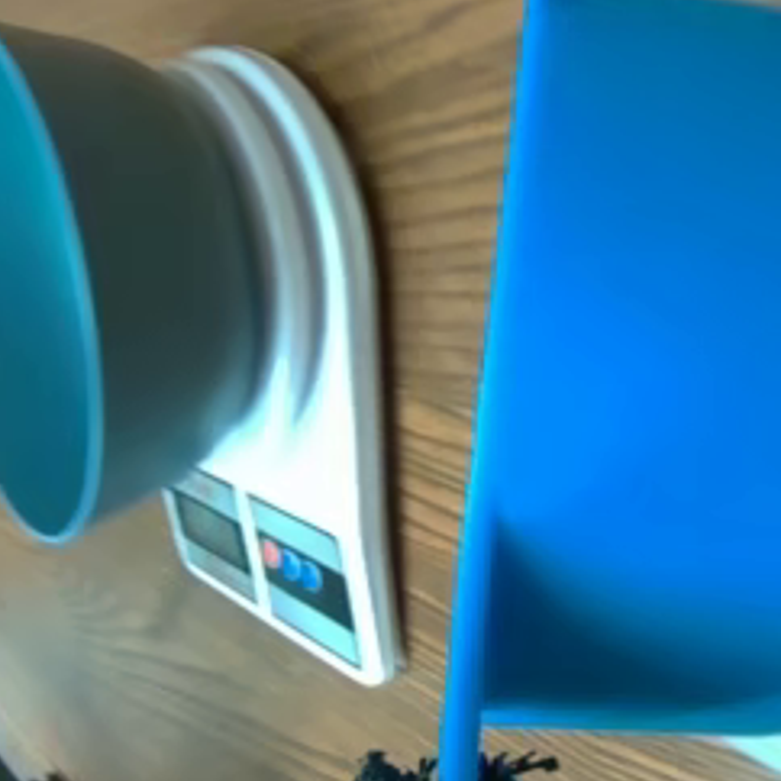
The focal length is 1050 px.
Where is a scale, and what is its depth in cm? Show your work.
Pixel: (282, 537)
Edges: (248, 50), (286, 632)
Apparent size = √((286 − 248)² + (632 − 50)²) = 583 px
Actual size ≈ 21.7 cm
Depth = focal length × actual size ÷ apparent size = 1050 × 21.7 ÷ 583 = 39.1 cm
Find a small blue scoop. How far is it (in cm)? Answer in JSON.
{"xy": [753, 304], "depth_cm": 10.2}
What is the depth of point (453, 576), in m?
0.35
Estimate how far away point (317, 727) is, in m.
0.45
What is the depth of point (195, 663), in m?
0.54
